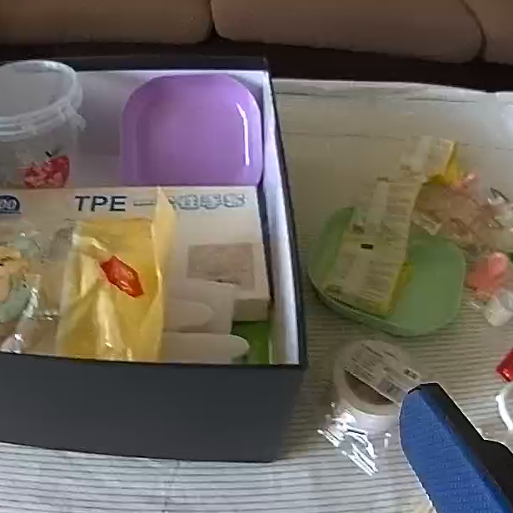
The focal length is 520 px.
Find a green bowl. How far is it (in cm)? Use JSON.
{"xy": [426, 304], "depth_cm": 38.1}
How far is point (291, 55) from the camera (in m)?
1.072
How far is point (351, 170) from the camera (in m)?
0.517
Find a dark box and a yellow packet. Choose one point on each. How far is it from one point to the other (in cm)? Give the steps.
Dark box: at (126, 409), depth: about 25.5 cm
Yellow packet: at (112, 316), depth: about 28.0 cm
Offset in the image plane: about 4.7 cm
Depth offset = 28.0 - 25.5 = 2.5 cm
Straight-line distance = sqrt(offset in the image plane^2 + depth offset^2) = sqrt(4.7^2 + 2.5^2) = 5.3 cm
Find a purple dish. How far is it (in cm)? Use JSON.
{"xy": [190, 127], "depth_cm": 47.7}
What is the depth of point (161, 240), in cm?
32.4
